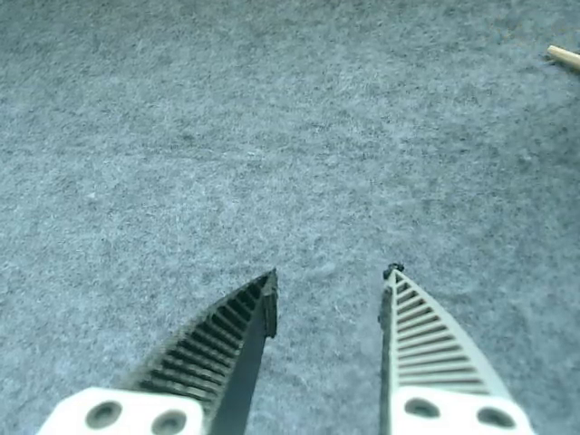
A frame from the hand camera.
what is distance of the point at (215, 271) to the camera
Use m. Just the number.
0.184
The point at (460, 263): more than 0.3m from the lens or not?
No.
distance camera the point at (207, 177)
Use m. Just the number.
0.207
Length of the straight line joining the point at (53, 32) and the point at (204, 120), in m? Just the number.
0.158
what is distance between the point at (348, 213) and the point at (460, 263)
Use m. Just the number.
0.050
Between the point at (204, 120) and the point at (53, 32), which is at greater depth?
point at (53, 32)
